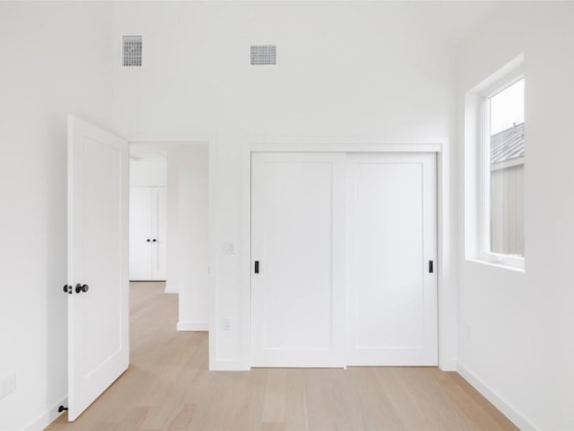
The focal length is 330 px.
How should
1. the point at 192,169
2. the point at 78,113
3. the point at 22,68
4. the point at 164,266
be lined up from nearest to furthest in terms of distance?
the point at 22,68 → the point at 78,113 → the point at 192,169 → the point at 164,266

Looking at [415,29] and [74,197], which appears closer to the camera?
[74,197]

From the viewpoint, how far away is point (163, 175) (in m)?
7.47

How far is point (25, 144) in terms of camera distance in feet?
6.73

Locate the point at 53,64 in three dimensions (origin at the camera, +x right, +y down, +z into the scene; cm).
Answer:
(-164, -107, 230)

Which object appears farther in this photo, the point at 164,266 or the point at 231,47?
the point at 164,266

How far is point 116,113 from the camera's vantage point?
119 inches

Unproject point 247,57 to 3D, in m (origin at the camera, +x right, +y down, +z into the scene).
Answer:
(-0.36, -1.46, 3.04)

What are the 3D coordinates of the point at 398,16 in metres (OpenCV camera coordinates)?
(1.02, -1.81, 3.04)

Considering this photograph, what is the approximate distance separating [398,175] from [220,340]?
7.43ft

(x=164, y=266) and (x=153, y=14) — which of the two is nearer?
(x=153, y=14)

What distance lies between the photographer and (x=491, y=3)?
251 cm

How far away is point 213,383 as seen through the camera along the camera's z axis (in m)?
2.80

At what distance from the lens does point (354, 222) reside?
124 inches

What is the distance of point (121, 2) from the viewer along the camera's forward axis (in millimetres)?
2996

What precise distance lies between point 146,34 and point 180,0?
0.43m

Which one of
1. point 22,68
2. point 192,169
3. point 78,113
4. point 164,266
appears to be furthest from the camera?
point 164,266

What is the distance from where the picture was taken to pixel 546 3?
2.02 metres

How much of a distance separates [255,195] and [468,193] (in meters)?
1.89

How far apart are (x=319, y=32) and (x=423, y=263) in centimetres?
235

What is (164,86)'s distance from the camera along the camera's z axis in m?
3.03

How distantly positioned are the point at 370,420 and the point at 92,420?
6.30ft

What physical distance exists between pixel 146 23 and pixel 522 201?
136 inches
